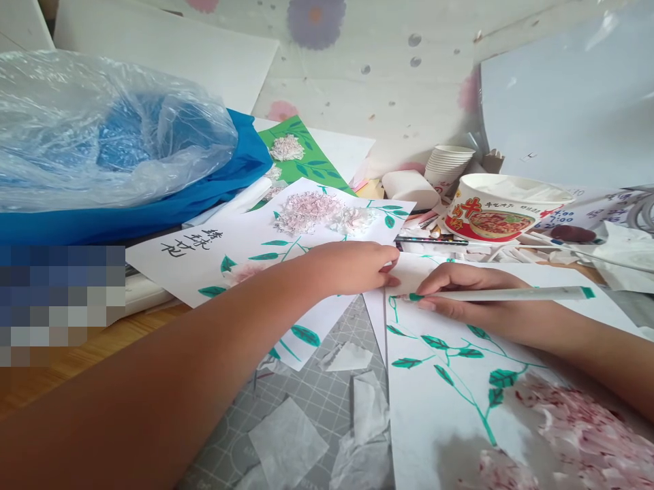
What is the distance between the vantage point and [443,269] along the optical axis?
0.533 ft

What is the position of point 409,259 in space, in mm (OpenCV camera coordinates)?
(97, 22, 249)

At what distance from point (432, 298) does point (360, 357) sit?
0.081 meters

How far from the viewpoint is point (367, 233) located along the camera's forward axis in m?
0.277

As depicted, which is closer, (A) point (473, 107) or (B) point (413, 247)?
(B) point (413, 247)

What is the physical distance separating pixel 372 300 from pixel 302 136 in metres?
0.424

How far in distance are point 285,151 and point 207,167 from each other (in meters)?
0.182

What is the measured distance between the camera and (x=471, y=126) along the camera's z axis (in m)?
0.360

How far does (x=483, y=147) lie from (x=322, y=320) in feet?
1.459

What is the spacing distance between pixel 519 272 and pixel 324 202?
26.3 centimetres

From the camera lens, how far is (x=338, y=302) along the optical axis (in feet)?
0.684

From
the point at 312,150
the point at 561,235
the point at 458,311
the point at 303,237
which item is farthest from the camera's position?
the point at 312,150

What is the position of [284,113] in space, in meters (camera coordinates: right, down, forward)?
(-0.089, -0.369, 0.447)

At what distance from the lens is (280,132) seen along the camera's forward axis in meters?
0.430

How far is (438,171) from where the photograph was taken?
1.294ft

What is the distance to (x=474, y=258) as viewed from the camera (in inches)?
10.49

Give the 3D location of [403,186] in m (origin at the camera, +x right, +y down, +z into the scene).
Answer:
(0.137, -0.141, 0.377)

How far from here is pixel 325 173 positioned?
39.0 centimetres

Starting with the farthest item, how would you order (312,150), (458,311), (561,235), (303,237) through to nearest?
(312,150) → (561,235) → (303,237) → (458,311)

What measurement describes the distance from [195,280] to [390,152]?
0.469m

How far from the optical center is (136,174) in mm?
240

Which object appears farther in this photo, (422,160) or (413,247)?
(422,160)

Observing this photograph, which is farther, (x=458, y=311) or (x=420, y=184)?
(x=420, y=184)
